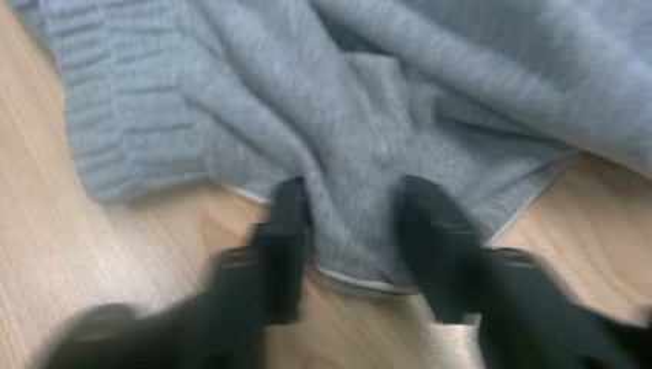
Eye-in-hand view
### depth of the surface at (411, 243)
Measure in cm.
8.6 cm

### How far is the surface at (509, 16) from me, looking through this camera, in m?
0.093 m

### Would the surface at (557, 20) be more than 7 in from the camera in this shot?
No

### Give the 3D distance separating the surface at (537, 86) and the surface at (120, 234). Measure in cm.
14.1 cm

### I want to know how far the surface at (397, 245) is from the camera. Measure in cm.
9.3 cm

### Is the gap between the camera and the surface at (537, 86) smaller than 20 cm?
Yes

